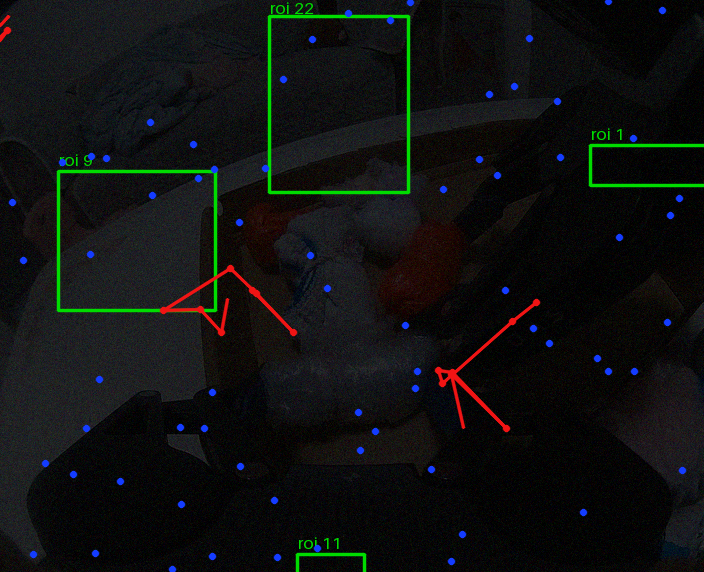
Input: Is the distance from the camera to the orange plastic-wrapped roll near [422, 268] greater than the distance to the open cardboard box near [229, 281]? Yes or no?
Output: no
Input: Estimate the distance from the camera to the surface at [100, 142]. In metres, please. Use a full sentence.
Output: In camera coordinates, the surface at [100, 142] has a depth of 0.757 m.
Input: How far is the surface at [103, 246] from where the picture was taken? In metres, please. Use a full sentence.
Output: From the viewpoint of this photo, the surface at [103, 246] is 0.299 m away.
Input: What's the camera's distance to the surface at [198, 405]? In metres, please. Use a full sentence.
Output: Seen from the camera, the surface at [198, 405] lies at a depth of 0.085 m.
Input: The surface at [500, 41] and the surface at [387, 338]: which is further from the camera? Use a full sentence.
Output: Given the surface at [500, 41] and the surface at [387, 338], the farther one from the lens is the surface at [500, 41].
